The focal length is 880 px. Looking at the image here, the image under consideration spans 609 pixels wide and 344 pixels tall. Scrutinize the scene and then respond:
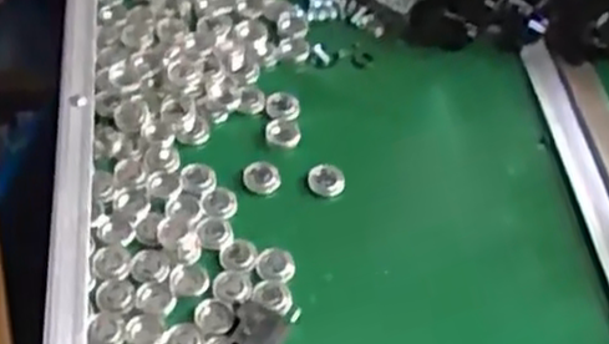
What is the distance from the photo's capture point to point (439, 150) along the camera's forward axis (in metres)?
0.478

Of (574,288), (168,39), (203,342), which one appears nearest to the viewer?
(203,342)

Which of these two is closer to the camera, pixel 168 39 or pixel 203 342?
pixel 203 342

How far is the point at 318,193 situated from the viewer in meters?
0.453

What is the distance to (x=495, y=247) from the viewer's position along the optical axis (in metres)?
0.438

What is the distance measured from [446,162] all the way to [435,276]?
71 millimetres

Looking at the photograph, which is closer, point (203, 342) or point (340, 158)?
point (203, 342)

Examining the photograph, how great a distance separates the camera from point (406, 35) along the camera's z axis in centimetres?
53.4

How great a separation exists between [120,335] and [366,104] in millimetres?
198

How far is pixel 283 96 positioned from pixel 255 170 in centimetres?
5.3

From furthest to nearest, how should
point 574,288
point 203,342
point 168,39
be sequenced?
point 168,39
point 574,288
point 203,342

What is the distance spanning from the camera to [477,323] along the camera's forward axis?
41.5cm

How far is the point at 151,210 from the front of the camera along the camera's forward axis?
43.4cm

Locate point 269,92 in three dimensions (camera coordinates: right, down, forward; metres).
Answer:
(-0.020, -0.044, 0.494)

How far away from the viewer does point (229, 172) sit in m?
0.457

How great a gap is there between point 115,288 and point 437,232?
6.32 inches

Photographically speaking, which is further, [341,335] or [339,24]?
[339,24]

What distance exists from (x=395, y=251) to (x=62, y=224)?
163mm

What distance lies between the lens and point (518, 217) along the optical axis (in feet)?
1.476

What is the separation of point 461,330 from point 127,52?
23.7cm

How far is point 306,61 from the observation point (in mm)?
515

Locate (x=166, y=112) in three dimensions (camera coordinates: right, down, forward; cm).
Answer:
(-7.4, -3.2, 46.8)

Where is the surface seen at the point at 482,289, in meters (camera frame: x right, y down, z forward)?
(0.085, 0.056, 0.425)
